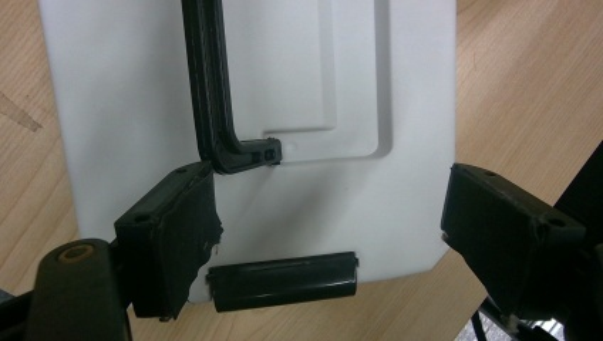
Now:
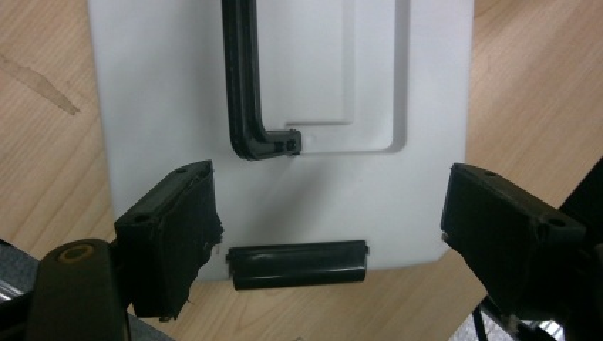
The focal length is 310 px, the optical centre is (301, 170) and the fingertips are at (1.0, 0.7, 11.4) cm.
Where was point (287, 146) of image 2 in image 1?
[265, 156]
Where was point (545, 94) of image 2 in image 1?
[533, 90]
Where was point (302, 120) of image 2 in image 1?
[280, 127]
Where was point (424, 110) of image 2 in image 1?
[410, 111]
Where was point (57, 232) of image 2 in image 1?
[22, 258]
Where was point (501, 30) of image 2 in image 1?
[485, 26]
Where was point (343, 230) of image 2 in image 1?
[330, 242]
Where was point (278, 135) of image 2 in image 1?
[254, 145]
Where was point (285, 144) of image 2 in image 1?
[262, 154]
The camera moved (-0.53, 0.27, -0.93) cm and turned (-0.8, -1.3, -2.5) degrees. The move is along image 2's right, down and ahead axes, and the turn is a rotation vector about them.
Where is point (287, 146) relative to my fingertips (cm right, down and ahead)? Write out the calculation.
In image 1: (265, 156)
Lens distortion: small
Without the rotation = (265, 156) rotated by (0.8, 1.3, 2.5) degrees = (273, 150)
Shift in x = 273 − 287 = -14 px
Pixels from centre = 273 − 301 = -28 px
Depth = (focal length × move right − pixels from centre × move ahead) / shift = (310 × (-0.53) − (-28) × (-0.93)) / (-14) = (-164.3 − 26.04) / (-14) = -190.34 / (-14) = 13.6 cm
Right of the camera = (x − centre x) × depth / focal length = (287 − 301) × 13.6 / 310 = -0.6 cm
Down from the camera = (y − centre y) × depth / focal length = (146 − 170) × 13.6 / 310 = -1.1 cm
From the fingertips = (right, down, depth) − fingertips = (-0.6, -1.1, 13.6) − (1.0, 0.7, 11.4) = (-1.6, -1.8, 2.2) cm
Between the fingers? no
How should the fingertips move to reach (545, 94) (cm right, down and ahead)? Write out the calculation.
In image 1: (533, 90)
Lens distortion: small
Without the rotation = (533, 90) rotated by (0.8, 1.3, 2.5) degrees = (548, 94)
Shift in x = 548 − 545 = 3 px, too small to triangulate
Depth by eye ≈ 18.2 cm
Right of the camera ≈ 14.5 cm
Down from the camera ≈ -4.5 cm
From the fingertips = (right, down, depth) − fingertips = (14.5, -4.5, 18.2) − (1.0, 0.7, 11.4) = (13.5, -5.2, 6.8) cm
Between the fingers? no
